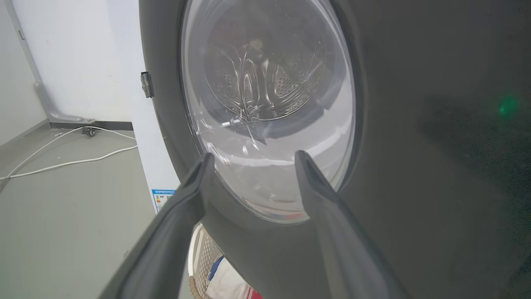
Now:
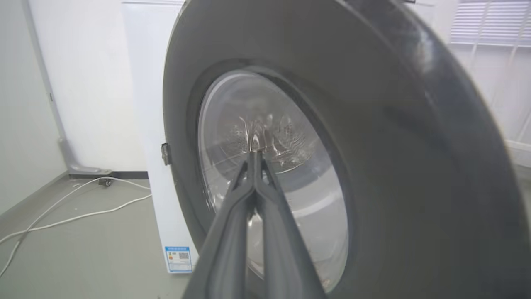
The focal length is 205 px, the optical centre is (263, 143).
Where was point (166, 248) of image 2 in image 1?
[153, 191]
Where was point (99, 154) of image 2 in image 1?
[80, 101]
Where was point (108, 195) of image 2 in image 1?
[92, 144]
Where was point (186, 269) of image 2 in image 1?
hidden
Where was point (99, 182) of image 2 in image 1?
[83, 131]
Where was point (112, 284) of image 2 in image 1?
[99, 227]
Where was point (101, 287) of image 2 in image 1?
[87, 230]
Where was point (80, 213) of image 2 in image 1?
[63, 161]
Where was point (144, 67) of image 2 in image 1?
out of view
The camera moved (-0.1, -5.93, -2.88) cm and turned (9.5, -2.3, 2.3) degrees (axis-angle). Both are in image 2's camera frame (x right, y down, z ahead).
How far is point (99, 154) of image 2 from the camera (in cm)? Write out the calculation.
Match in image 1: (80, 101)
Lens distortion: too large to triangulate
Depth ≈ 104.9 cm
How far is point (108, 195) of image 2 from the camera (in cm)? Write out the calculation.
Match in image 1: (92, 144)
Lens distortion: small
Corrected for the turn = (92, 144) rotated by (-9.5, 2.3, -2.3) degrees = (104, 184)
Shift in y = 184 - 195 = -11 px
Pixels from centre = 184 - 143 = 41 px
Depth = (focal length · move down - pixels from centre · move ahead) / shift = (205 · (-5.93) - 41 · (-2.88)) / (-11) = (-1215.65 - (-118.08)) / (-11) = -1097.57 / (-11) = 99.8 cm
